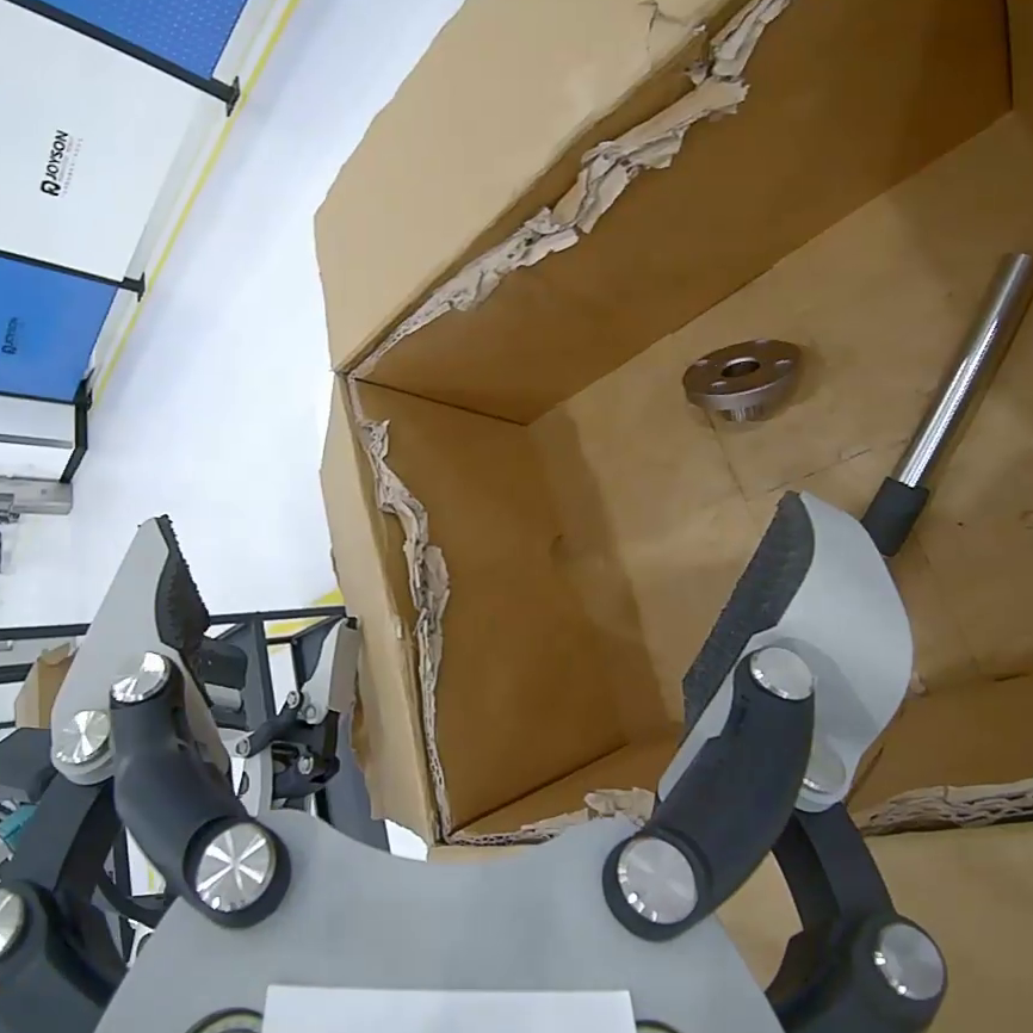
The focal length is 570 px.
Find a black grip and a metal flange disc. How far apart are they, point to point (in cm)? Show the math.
Black grip: at (897, 514), depth ≈ 24.4 cm
Metal flange disc: at (742, 382), depth ≈ 28.9 cm
Gap in the image plane ≈ 8.4 cm
Depth gap = 28.9 − 24.4 = 4.5 cm
Total distance = √(gap in the image plane² + depth gap²) = √(8.4² + 4.5²) = 9.5 cm
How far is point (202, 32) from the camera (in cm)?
240.1
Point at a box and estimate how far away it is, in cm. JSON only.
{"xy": [784, 146], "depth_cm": 22.8}
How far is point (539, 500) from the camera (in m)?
0.382
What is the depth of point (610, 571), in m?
0.354
